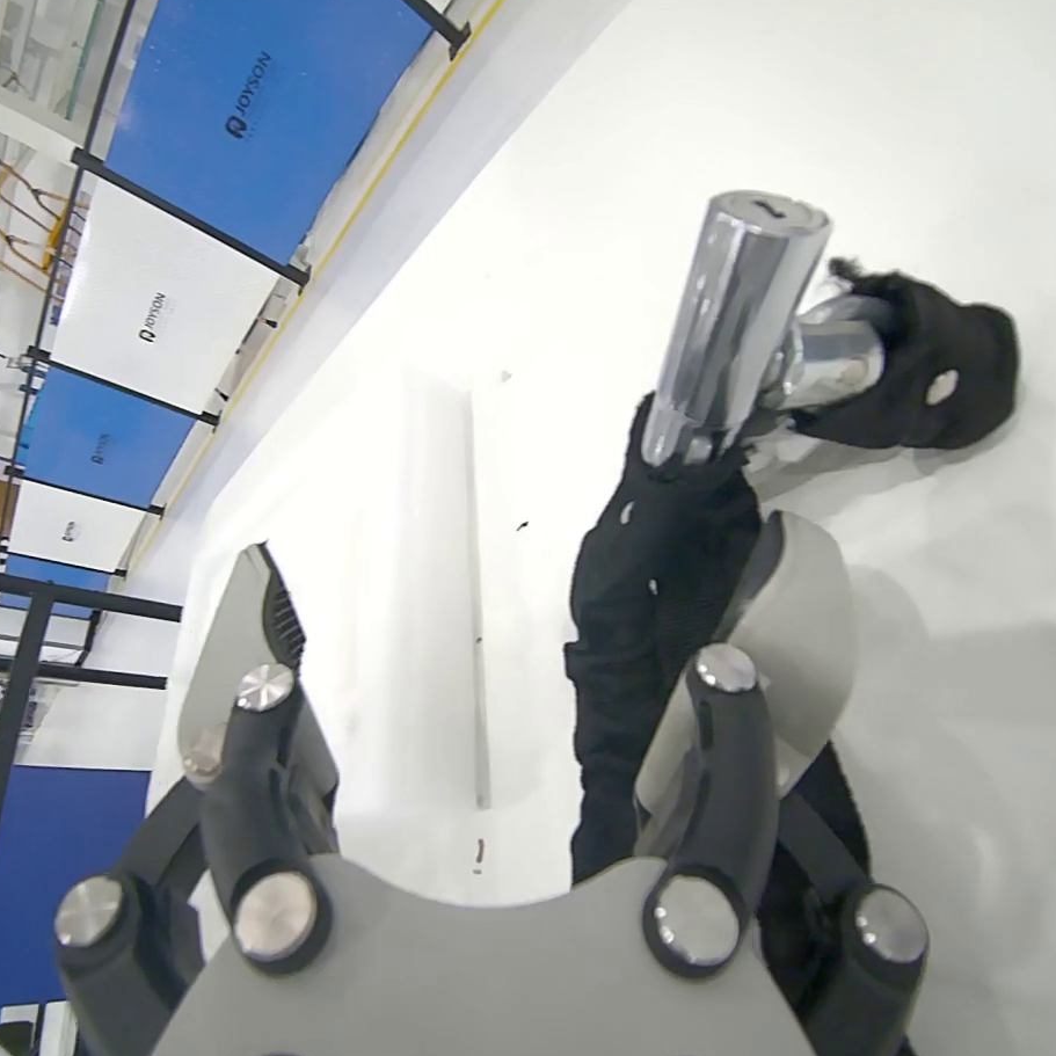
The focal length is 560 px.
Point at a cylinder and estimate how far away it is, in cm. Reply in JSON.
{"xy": [758, 250], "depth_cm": 8.2}
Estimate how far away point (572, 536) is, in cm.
21.3
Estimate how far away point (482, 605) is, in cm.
24.0
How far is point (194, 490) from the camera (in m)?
4.121
